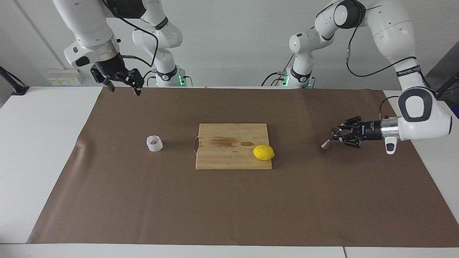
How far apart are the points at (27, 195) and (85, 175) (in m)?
0.218
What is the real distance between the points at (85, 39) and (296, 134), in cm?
89.6
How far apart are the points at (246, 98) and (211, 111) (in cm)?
21.0
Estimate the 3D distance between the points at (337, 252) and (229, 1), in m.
1.509
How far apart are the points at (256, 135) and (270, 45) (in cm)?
100.5
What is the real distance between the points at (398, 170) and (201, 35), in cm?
147.7
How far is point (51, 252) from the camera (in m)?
0.764
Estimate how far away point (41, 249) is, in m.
0.770
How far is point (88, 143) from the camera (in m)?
1.017
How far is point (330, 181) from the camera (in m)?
0.925
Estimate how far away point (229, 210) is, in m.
0.856
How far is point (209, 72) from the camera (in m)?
1.943
